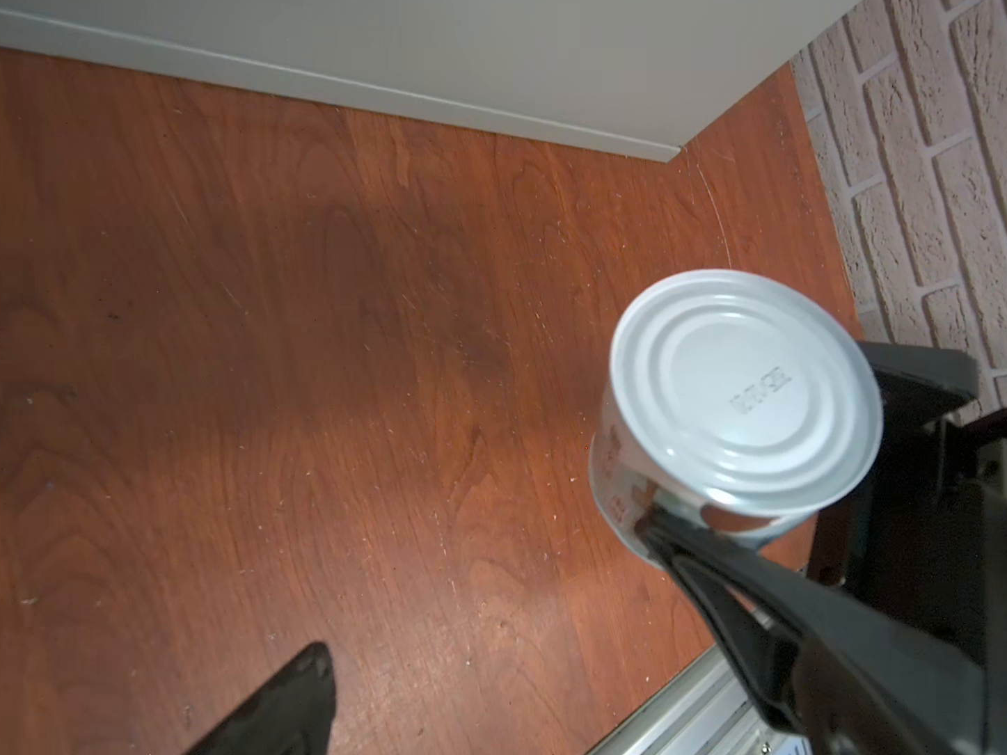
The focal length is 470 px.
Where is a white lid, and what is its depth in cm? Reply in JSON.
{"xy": [744, 383], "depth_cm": 13.2}
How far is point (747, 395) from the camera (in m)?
0.13
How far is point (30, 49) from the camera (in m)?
0.21
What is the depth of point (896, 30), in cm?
56.7
